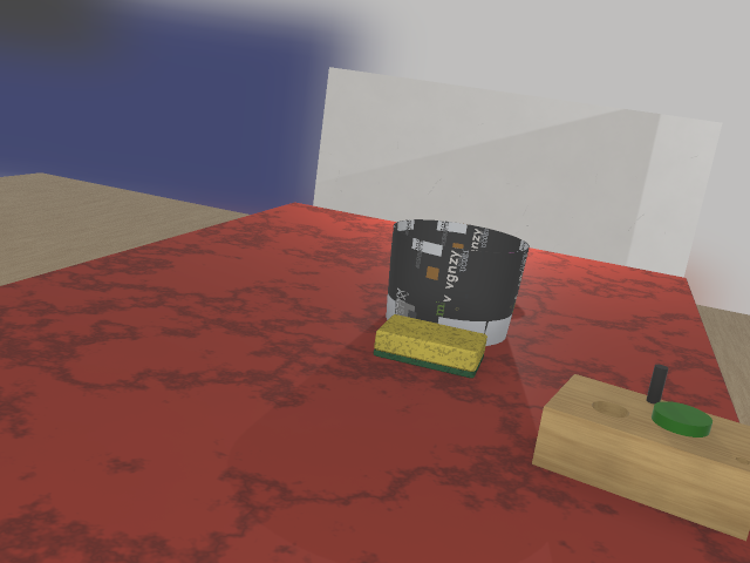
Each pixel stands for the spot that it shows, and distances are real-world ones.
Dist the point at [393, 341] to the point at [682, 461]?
About 29.5 cm
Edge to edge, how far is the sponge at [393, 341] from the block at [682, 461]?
About 10.4 cm
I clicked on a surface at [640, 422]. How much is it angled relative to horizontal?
About 0 deg
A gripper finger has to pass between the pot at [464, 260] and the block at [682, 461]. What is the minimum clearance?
About 17.7 cm
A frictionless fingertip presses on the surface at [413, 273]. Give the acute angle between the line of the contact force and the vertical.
About 86 deg
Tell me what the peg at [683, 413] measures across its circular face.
About 4.1 cm
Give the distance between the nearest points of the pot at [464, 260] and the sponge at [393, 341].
About 1.3 cm
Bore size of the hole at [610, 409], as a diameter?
About 2.7 cm
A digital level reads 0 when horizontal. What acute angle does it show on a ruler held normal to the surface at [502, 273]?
About 3 deg
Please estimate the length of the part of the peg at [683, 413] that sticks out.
About 0.9 cm
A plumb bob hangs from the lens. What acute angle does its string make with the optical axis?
About 75 deg
